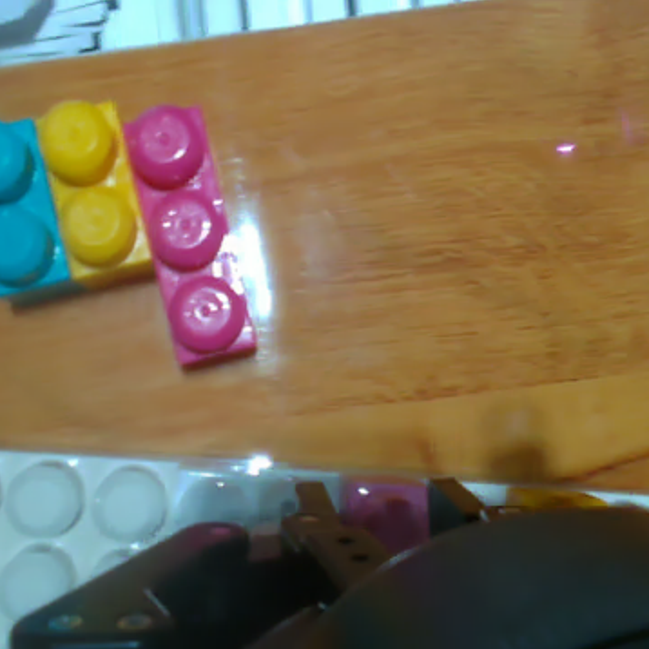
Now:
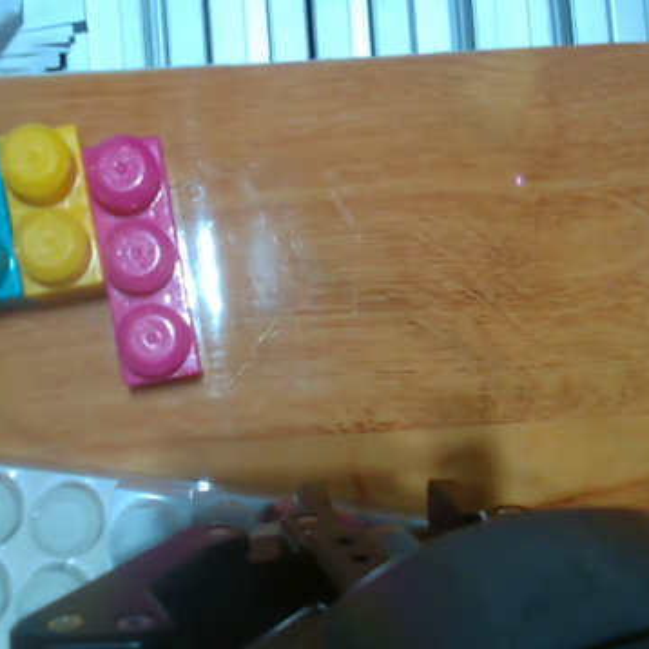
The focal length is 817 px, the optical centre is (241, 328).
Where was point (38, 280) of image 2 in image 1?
[85, 261]
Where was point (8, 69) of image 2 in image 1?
[41, 54]
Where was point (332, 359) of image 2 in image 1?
[390, 326]
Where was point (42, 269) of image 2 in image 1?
[89, 248]
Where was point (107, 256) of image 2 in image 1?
[154, 231]
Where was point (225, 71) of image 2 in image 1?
[260, 36]
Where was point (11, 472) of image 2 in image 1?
[71, 460]
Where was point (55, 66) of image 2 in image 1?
[89, 46]
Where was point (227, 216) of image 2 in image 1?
[272, 185]
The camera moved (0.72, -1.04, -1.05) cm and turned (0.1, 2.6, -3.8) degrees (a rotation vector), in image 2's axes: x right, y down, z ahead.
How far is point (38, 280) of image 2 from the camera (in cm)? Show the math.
Same point in image 1: (85, 261)
Lens distortion: small
With the camera's turn undone = (85, 261) rotated by (-0.1, -2.6, 3.8) degrees = (51, 250)
Parallax in y = 250 - 280 = -30 px
Pixels from centre = 250 - 328 = -78 px
Depth = (focal length × move down - pixels from centre × move ahead) / parallax = (817 × (-1.04) - (-78) × (-1.05)) / (-30) = (-849.68 - 81.9) / (-30) = -931.58 / (-30) = 31.1 cm
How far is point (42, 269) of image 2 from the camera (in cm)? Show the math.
Same point in image 1: (89, 248)
Lens distortion: small
With the camera's turn undone = (89, 248) rotated by (-0.1, -2.6, 3.8) degrees = (56, 237)
Parallax in y = 237 - 269 = -32 px
Pixels from centre = 237 - 328 = -91 px
Depth = (focal length × move down - pixels from centre × move ahead) / parallax = (817 × (-1.04) - (-91) × (-1.05)) / (-32) = (-849.68 - 95.55) / (-32) = -945.23 / (-32) = 29.5 cm
